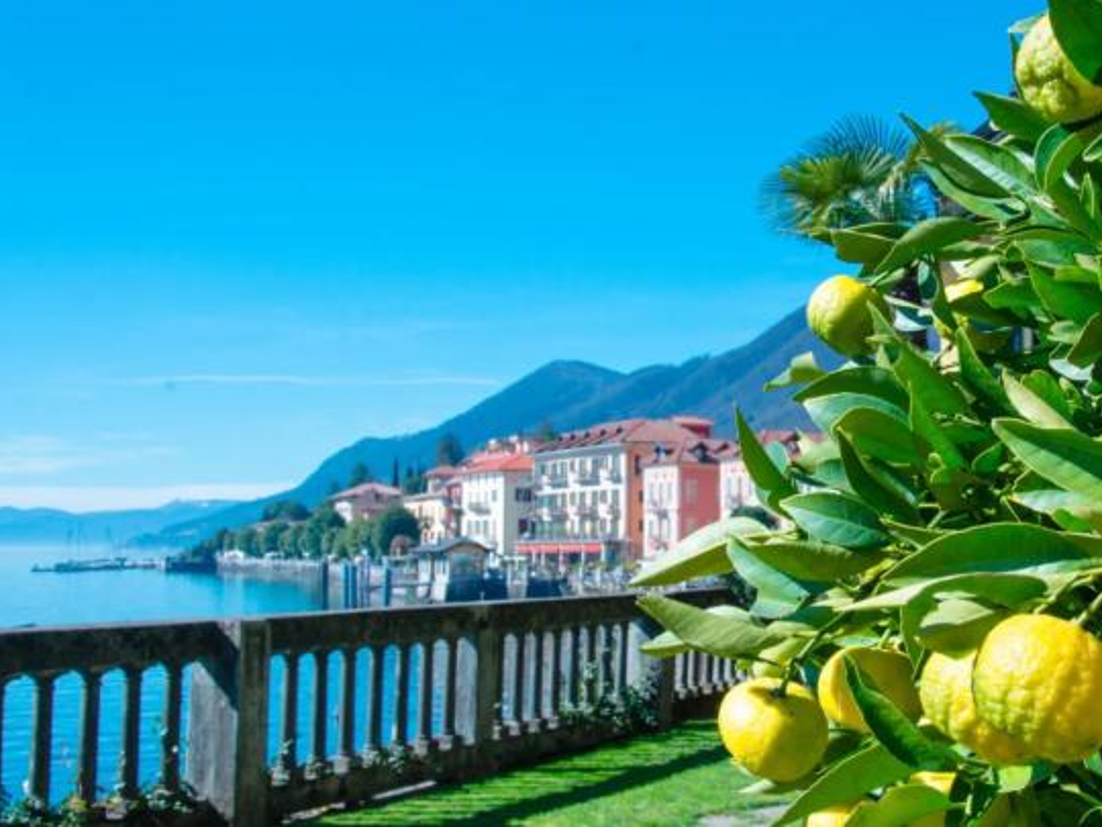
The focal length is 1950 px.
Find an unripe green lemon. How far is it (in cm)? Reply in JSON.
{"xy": [1056, 80], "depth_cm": 108.9}
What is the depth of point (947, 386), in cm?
113.8
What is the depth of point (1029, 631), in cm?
88.8
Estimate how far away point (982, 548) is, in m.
0.940
